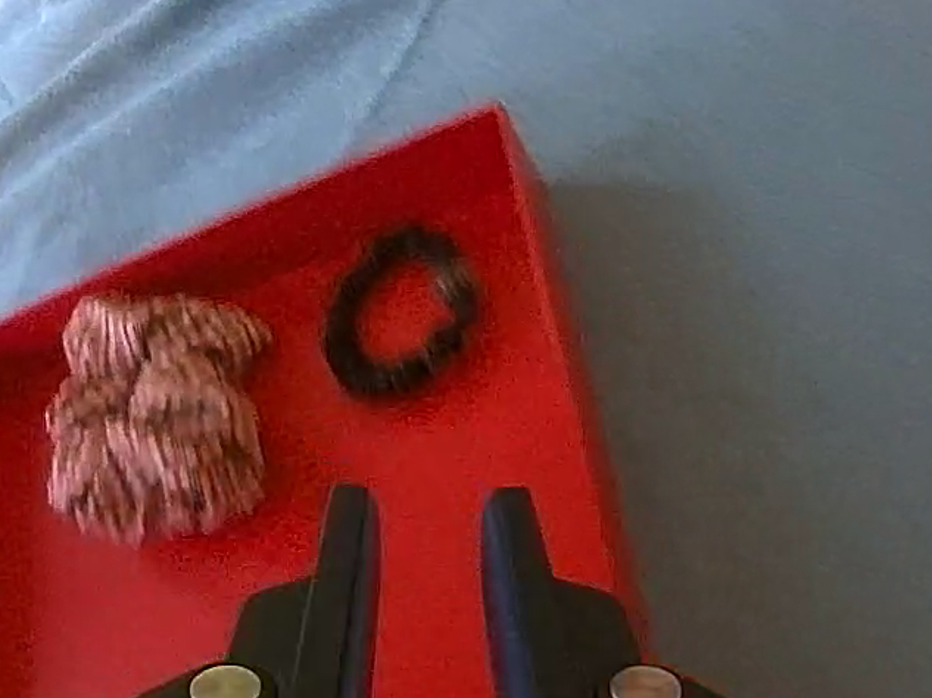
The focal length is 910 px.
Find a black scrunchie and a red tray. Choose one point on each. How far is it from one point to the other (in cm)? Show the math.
Black scrunchie: at (365, 376), depth ≈ 26.0 cm
Red tray: at (22, 628), depth ≈ 26.9 cm
Offset across the image ≈ 14.9 cm
Depth offset = 26.9 − 26.0 = 0.9 cm
Distance = √(offset across the image² + depth offset²) = √(14.9² + 0.9²) = 14.9 cm
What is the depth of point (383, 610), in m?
0.222
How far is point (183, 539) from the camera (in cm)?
26.2
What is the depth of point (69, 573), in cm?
27.4
